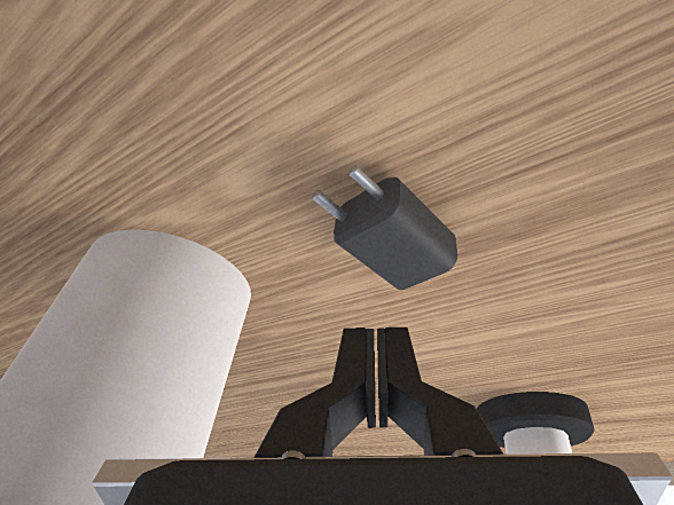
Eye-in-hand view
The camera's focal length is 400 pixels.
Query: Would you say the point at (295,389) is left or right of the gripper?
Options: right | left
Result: left
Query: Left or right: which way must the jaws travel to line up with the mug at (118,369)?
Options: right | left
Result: left
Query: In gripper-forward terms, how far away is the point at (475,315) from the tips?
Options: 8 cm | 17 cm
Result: 8 cm
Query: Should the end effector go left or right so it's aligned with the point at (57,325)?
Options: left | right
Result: left
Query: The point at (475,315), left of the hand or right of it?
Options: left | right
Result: right
